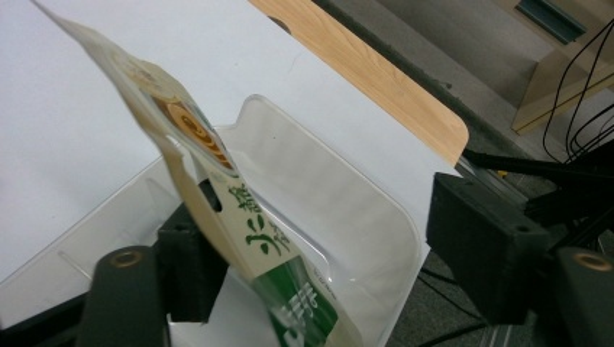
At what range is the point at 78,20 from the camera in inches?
10.21

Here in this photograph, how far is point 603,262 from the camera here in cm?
6.0

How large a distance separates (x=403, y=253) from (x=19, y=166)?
0.808 feet

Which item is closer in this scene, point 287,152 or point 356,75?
point 287,152

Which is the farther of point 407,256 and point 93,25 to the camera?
point 93,25

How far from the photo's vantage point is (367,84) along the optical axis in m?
0.350

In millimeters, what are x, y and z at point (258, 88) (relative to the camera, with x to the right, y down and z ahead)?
(-43, -75, 281)

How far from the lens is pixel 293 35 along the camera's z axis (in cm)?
34.9

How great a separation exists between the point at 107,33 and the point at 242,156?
6.93 inches

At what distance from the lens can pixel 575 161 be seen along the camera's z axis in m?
0.972

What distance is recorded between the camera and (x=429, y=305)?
36.44 inches

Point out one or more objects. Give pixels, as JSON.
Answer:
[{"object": "green-and-white packet", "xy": [238, 232]}]

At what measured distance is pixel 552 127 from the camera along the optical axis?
52.10 inches

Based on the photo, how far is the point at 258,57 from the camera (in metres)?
0.297

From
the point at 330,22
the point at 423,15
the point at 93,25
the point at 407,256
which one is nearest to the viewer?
the point at 407,256

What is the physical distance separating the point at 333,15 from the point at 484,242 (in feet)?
4.607

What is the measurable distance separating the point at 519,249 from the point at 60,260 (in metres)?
0.197

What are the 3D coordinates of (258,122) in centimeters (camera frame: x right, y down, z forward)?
(-2.7, -2.9, 17.9)
